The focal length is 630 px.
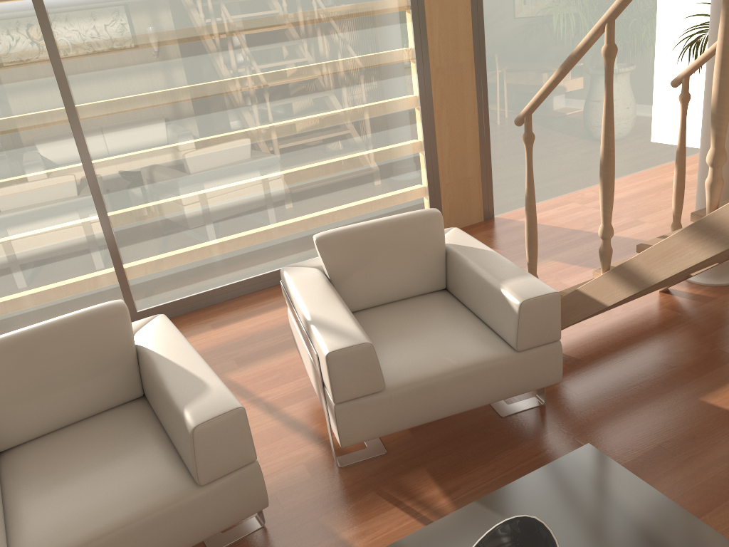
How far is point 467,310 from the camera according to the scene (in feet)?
8.62

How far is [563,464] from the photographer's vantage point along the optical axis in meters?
1.84

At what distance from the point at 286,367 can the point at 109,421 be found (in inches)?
42.7

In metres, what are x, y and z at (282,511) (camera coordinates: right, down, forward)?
(-0.29, 0.84, 2.24)

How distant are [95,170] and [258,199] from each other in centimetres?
95

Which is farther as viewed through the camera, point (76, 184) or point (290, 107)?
point (290, 107)

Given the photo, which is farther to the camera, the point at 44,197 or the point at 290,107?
the point at 290,107

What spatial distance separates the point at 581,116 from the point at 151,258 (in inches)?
133

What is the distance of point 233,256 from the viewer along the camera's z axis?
3.97 metres

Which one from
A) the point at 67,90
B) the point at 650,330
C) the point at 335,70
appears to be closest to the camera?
the point at 650,330

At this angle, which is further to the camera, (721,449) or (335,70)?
(335,70)

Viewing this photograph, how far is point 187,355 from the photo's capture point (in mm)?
2172

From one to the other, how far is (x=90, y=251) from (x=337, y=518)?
2.26 metres

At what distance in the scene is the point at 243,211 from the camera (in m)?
3.91

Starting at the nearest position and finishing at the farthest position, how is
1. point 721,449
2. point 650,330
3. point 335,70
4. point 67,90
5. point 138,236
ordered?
point 721,449 < point 650,330 < point 67,90 < point 138,236 < point 335,70

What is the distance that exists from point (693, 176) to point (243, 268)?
3.68 metres

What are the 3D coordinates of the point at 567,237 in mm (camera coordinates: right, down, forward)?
(1370, -242, 4255)

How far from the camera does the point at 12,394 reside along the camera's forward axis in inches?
82.4

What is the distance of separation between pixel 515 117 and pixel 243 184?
210 centimetres

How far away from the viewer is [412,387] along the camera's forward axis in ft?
7.26

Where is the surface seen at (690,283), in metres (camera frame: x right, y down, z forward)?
(1.77, 0.06, 3.41)

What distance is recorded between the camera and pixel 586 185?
17.0 feet

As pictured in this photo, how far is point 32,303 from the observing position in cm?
353
